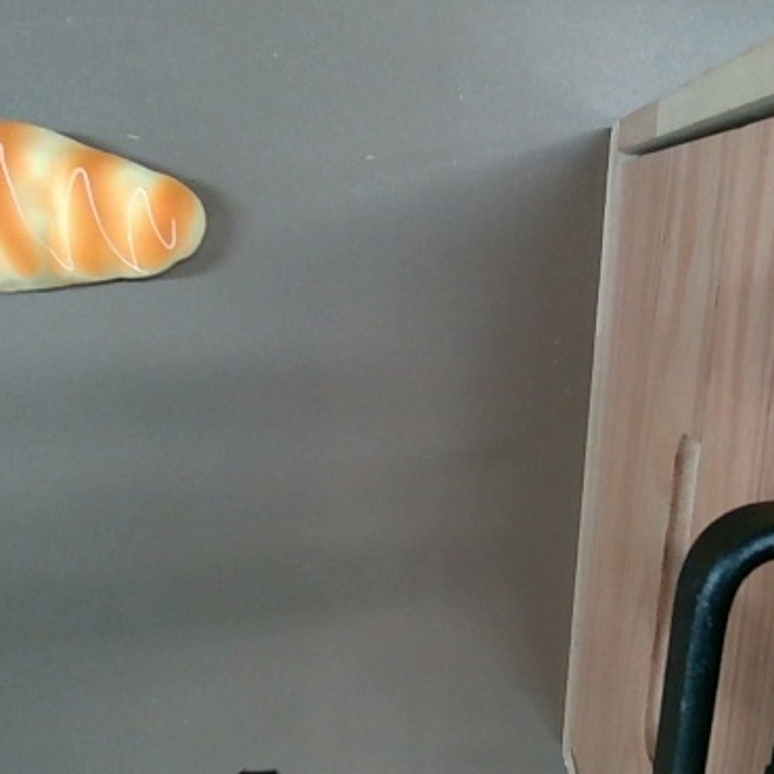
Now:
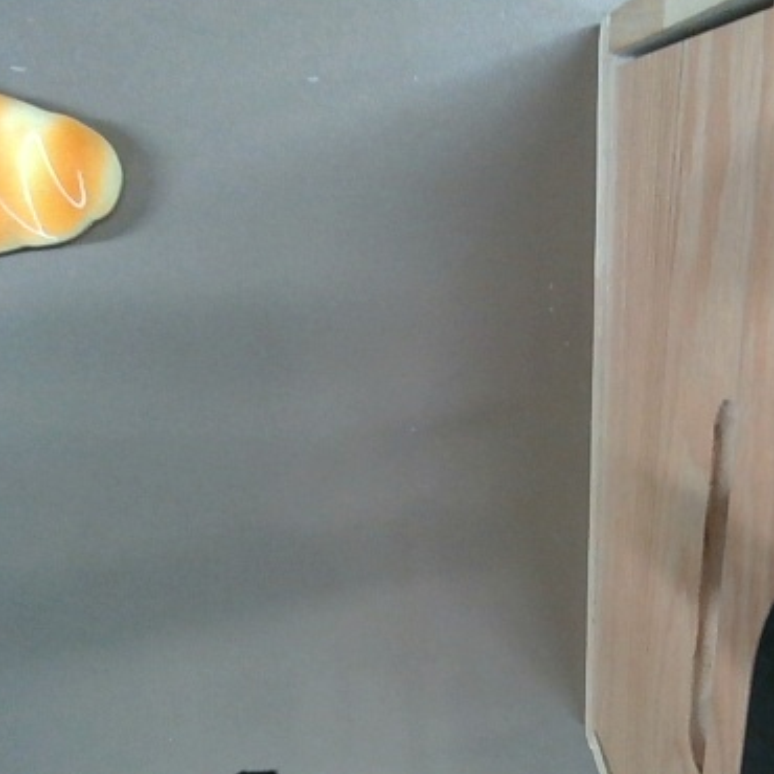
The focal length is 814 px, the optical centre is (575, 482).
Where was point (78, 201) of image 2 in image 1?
[169, 244]
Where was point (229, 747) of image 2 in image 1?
[236, 736]
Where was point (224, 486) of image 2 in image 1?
[259, 494]
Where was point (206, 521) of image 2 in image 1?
[239, 525]
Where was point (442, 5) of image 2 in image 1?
[481, 105]
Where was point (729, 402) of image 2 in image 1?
[686, 436]
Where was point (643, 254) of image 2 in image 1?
[633, 317]
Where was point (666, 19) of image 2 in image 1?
[658, 130]
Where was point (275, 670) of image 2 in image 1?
[285, 666]
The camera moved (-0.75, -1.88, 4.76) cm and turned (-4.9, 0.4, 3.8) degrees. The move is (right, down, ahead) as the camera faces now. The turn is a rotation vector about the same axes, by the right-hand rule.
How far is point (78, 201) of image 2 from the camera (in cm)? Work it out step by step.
Match in image 1: (169, 244)
Lens distortion: small
With the camera's turn undone = (169, 244) rotated by (4.9, -0.4, -3.8) degrees = (133, 194)
Disparity in x = 133 - 78 = 55 px
Pixels from centre = 133 - 575 = -442 px
Depth = (focal length * move right - pixels from centre * move ahead) / disparity = (814 * (-0.75) - (-442) * 4.76) / 55 = (-610.5 - (-2103.92)) / 55 = 1493.42 / 55 = 27.2 cm
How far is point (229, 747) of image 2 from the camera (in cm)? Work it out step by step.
Match in image 1: (236, 736)
Lens distortion: small
With the camera's turn undone = (236, 736) rotated by (4.9, -0.4, -3.8) degrees = (252, 683)
Disparity in y = 683 - 747 = -64 px
Pixels from centre = 683 - 482 = 201 px
Depth = (focal length * move down - pixels from centre * move ahead) / disparity = (814 * (-1.88) - 201 * 4.76) / (-64) = (-1530.32 - 956.76) / (-64) = -2487.08 / (-64) = 38.9 cm
